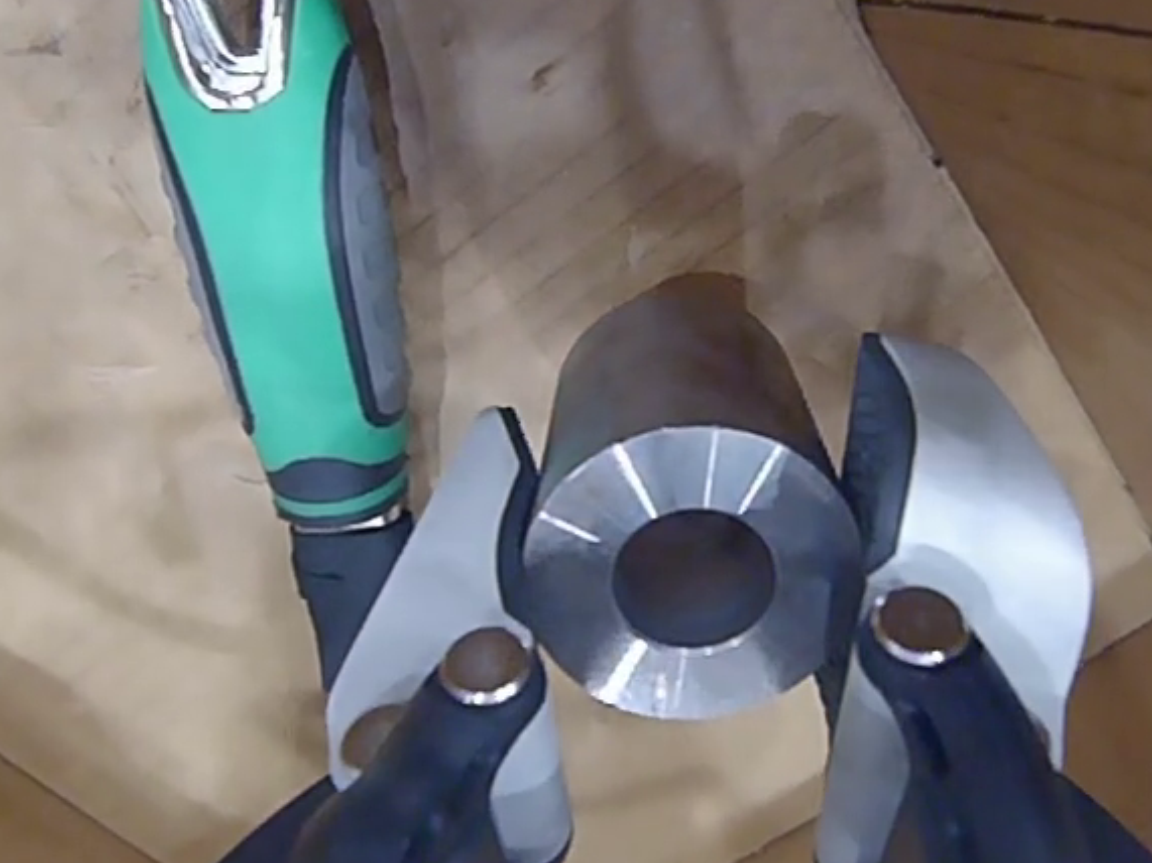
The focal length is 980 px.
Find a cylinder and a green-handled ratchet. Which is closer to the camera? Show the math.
Cylinder: pixel (693, 539), depth ≈ 10.4 cm
Green-handled ratchet: pixel (263, 117), depth ≈ 12.5 cm
Comparison: 10.4 < 12.5
Closer to the camera: cylinder
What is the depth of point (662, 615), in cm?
10.2
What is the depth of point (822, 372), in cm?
18.1
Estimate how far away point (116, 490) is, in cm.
17.5
